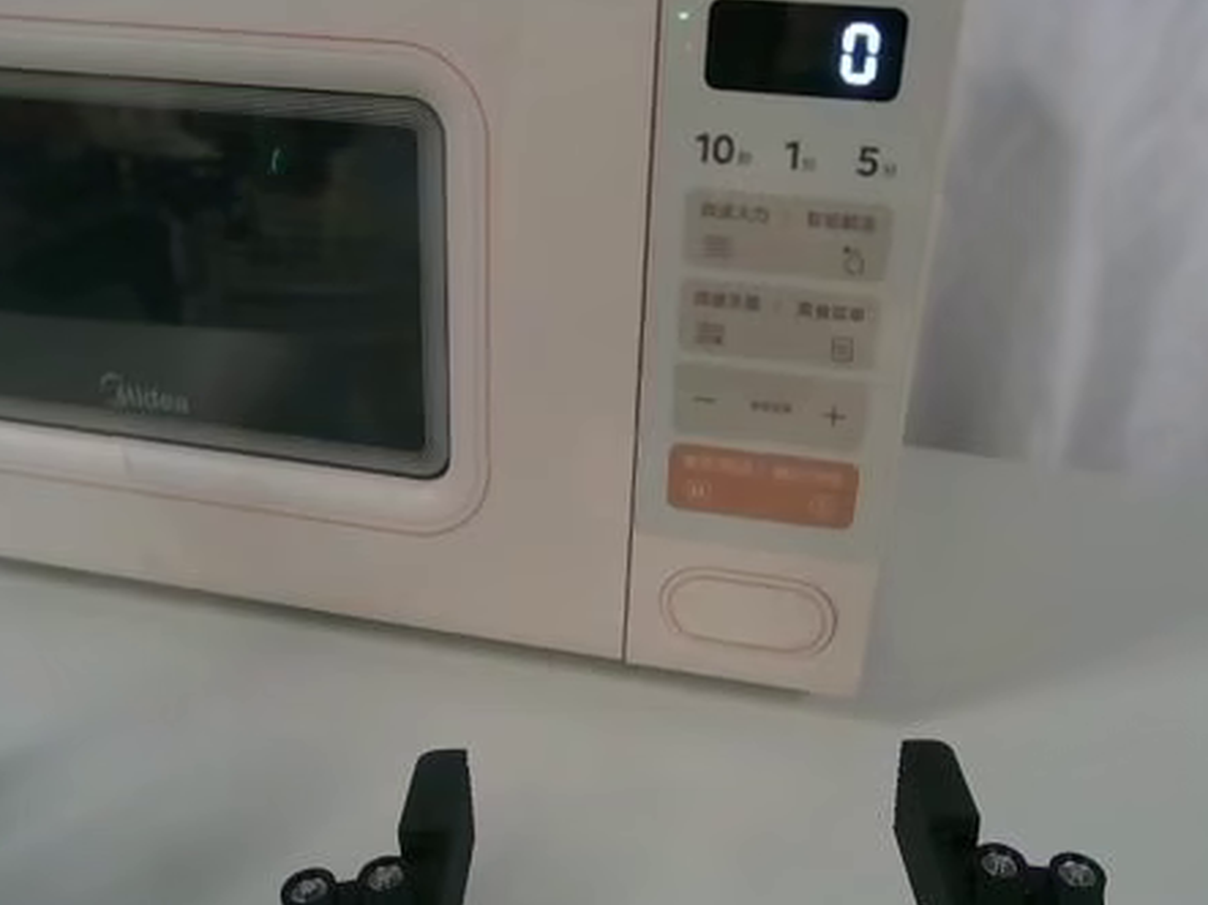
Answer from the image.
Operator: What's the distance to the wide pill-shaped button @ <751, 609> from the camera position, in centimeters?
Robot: 35.4 cm.
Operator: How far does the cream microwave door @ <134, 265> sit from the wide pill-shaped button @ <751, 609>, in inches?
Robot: 9.3 in.
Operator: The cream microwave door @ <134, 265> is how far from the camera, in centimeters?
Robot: 35.8 cm.
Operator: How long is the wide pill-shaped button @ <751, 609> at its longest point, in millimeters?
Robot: 58 mm.
